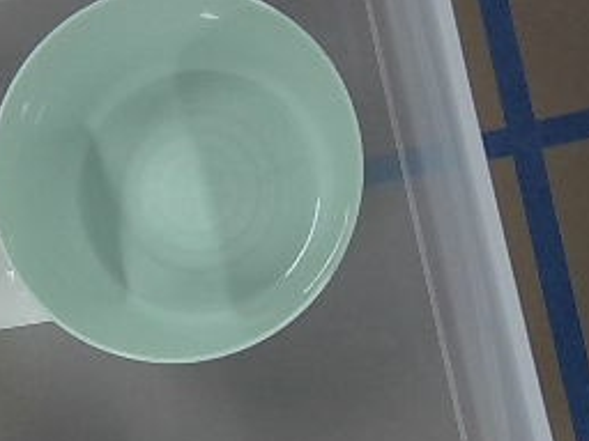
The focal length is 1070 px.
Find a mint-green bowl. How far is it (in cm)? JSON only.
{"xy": [173, 161], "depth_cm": 38.0}
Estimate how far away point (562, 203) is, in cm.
36.8
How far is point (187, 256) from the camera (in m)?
0.38
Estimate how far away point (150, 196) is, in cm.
38.0
